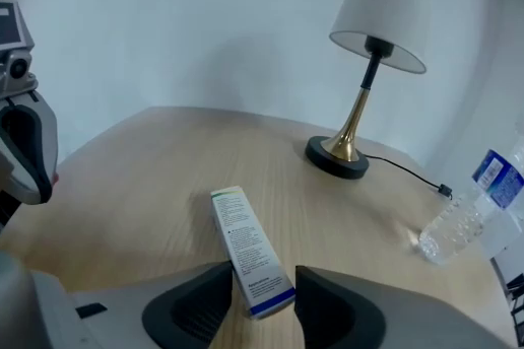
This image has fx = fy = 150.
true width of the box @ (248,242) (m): 0.03
